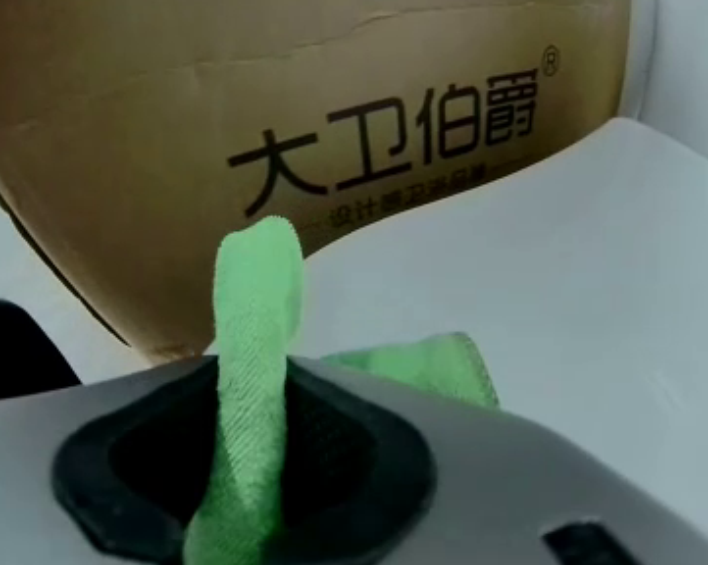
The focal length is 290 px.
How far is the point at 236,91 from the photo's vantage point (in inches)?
6.67

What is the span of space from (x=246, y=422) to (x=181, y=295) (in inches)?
9.50

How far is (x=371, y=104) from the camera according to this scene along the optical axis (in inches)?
8.69

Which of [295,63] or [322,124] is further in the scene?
[322,124]

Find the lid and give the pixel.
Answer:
(652, 293)

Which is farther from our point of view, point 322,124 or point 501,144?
point 501,144

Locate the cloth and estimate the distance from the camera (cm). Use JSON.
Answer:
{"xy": [252, 314], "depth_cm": 9.7}

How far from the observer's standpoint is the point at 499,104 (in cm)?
27.3

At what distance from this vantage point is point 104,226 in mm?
194

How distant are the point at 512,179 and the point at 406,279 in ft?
0.369

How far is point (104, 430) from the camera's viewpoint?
4.9cm

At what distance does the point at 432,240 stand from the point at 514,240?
50 millimetres

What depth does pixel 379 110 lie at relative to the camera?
8.94 inches

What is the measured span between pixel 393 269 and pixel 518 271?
73 mm

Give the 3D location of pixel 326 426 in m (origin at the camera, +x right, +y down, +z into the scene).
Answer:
(-0.006, 0.041, 0.084)

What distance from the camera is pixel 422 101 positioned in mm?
237

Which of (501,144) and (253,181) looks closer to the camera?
(253,181)

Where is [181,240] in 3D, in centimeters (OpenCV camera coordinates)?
(-15.4, -3.4, 23.5)

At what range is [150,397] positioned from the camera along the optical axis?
2.57 inches
